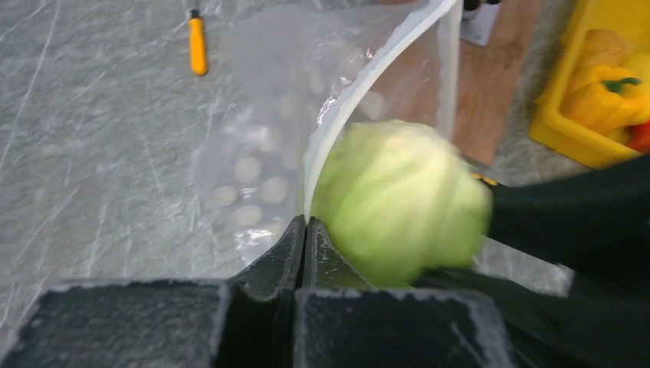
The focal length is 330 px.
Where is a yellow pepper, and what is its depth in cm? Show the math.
Location: (605, 103)
Edges: (591, 128), (622, 67)
Size in the image = √((622 - 591)² + (128 - 67)²) = 68 px
Real size ≈ 7.8 cm
Distance = focal length × real size / size in the image = 330 × 7.8 / 68 = 37.9 cm
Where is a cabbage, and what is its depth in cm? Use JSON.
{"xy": [402, 203], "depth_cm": 13.5}
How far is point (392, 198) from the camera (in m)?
0.14
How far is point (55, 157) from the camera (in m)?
0.38
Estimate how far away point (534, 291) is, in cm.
11.8
